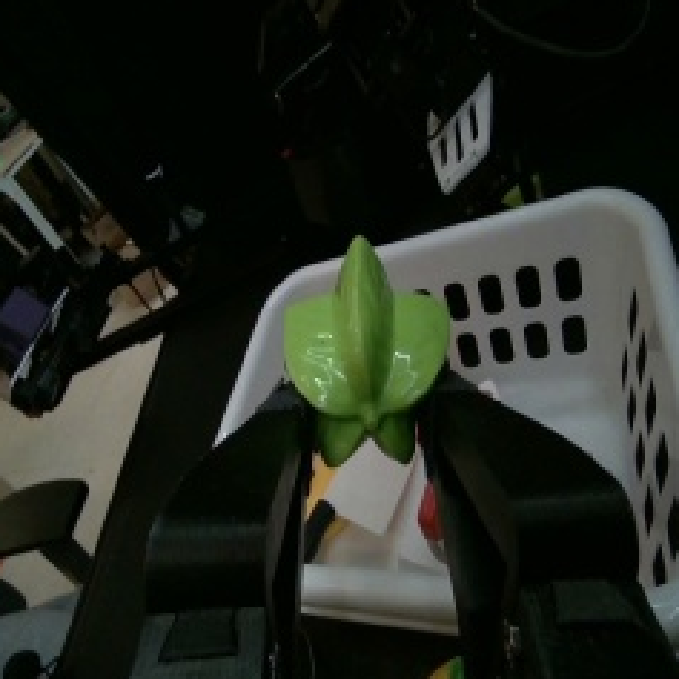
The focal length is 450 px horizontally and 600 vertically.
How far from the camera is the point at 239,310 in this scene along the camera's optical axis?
530mm

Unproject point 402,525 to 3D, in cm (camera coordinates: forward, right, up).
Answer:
(29.1, 4.1, -9.0)

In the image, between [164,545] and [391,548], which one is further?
[391,548]

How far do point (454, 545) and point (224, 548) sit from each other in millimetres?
61

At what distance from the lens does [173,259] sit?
2.075 ft

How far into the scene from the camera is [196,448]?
0.427 m

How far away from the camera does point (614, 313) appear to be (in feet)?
0.845

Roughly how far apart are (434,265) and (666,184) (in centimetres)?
21.8

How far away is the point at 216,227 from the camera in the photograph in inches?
23.68

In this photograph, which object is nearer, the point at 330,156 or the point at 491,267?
the point at 491,267

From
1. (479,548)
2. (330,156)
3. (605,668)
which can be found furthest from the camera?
(330,156)

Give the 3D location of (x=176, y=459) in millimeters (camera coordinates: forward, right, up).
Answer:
(433, -157, -86)

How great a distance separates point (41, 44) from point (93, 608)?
1.495ft

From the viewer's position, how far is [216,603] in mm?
72

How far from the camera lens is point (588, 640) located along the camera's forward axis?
0.066m

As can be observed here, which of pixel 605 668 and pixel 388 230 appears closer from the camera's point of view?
pixel 605 668

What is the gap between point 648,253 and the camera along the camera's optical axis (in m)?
0.208

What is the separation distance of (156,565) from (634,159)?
0.441 meters

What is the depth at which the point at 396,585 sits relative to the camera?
0.193 metres

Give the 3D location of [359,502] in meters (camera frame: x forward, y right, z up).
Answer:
(0.308, 0.014, -0.083)

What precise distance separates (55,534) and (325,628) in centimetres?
40.3

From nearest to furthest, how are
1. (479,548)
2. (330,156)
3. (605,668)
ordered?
(605,668), (479,548), (330,156)

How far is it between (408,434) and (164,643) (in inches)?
2.48
